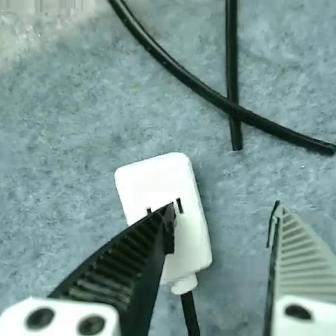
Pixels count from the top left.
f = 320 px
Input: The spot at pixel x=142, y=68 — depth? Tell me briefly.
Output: Maybe 12.1 centimetres.
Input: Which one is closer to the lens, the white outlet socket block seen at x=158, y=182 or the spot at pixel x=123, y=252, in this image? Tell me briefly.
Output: The closer one is the spot at pixel x=123, y=252.
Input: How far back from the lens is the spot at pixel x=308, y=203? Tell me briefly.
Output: Depth: 12.1 centimetres.
